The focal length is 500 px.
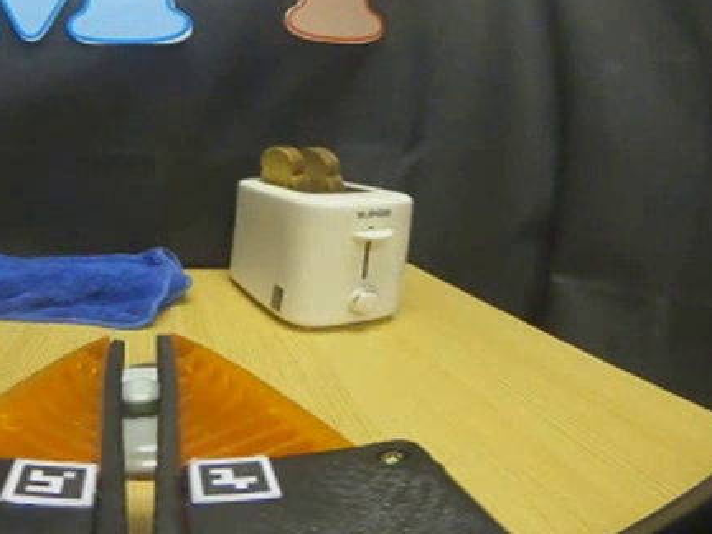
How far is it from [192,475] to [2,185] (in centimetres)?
58.1

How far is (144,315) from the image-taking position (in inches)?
17.95

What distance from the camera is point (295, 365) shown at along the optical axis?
0.432 m

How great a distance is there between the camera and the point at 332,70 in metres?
0.618

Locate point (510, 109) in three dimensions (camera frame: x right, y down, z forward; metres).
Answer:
(0.269, -0.240, 0.707)

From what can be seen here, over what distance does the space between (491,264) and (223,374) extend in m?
0.696

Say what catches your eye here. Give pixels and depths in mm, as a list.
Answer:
- teapot lid [139,402]: 107 mm

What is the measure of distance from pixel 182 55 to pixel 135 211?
229 millimetres

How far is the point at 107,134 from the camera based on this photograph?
514mm

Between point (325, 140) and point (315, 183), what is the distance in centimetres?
14.7

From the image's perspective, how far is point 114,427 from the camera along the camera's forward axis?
0.090 meters

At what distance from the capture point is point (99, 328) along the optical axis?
425 mm

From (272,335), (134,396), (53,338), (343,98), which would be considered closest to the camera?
(134,396)

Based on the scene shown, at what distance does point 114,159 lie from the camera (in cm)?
52.9

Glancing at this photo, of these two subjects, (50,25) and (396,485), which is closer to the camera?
(396,485)

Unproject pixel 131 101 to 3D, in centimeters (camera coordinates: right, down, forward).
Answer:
(-25.8, -22.2, 51.2)

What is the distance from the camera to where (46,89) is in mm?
459

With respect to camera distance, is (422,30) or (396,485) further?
(422,30)
